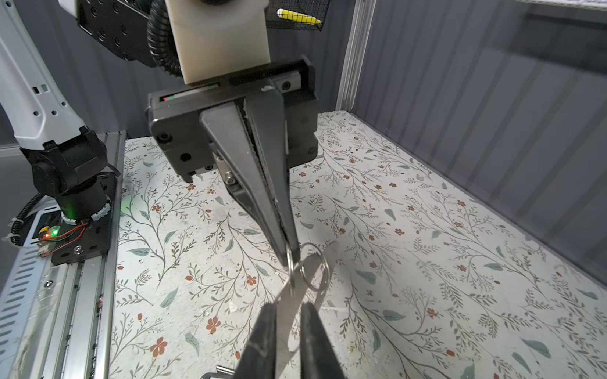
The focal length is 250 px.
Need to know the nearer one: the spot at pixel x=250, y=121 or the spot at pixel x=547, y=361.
The spot at pixel x=250, y=121
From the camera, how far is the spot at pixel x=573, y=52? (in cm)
43.2 centimeters
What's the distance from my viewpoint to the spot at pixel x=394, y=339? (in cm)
34.1 centimeters
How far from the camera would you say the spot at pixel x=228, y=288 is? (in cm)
36.1 centimeters
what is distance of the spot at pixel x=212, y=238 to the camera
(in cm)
42.2 centimeters
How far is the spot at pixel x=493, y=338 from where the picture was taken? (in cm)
36.1 centimeters
